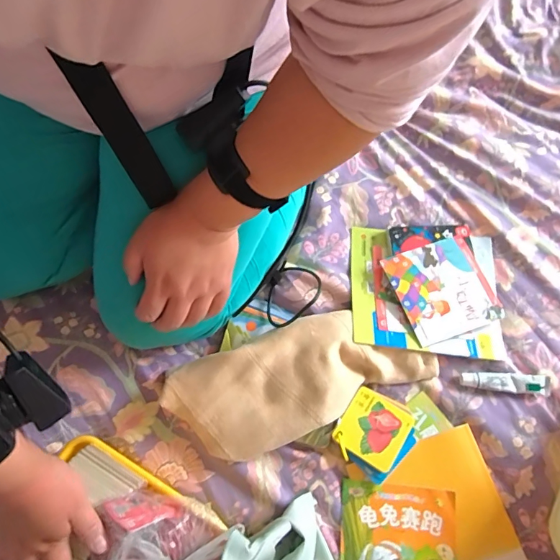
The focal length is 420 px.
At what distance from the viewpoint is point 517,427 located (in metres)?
0.55

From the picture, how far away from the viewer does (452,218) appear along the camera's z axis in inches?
25.45

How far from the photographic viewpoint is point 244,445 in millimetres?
516

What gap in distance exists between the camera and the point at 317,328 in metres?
0.55

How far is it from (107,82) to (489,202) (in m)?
0.57

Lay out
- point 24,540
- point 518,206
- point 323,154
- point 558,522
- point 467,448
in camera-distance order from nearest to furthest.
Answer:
point 323,154 → point 24,540 → point 558,522 → point 467,448 → point 518,206

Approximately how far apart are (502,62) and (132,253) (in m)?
0.71

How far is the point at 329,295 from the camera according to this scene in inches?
23.70

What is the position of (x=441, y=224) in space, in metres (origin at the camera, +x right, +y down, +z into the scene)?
(0.246, -0.084, 0.639)

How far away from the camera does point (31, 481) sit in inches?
14.82

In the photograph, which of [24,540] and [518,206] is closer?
[24,540]

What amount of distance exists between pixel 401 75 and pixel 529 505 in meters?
0.54

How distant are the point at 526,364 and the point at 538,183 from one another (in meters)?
0.29

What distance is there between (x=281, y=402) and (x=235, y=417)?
0.06 meters

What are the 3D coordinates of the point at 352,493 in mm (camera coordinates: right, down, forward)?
(90, 265, 521)

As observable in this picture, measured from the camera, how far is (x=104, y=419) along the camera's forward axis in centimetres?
54.6

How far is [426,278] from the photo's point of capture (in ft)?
1.96

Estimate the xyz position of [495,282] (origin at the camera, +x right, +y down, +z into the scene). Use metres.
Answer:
(0.315, 0.004, 0.614)

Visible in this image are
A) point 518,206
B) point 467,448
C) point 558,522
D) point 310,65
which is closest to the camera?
point 310,65

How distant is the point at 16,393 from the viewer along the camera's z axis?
1.160ft

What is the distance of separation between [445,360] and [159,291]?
38.7 cm

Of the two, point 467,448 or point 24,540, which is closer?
point 24,540

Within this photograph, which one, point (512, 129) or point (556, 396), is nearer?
point (556, 396)
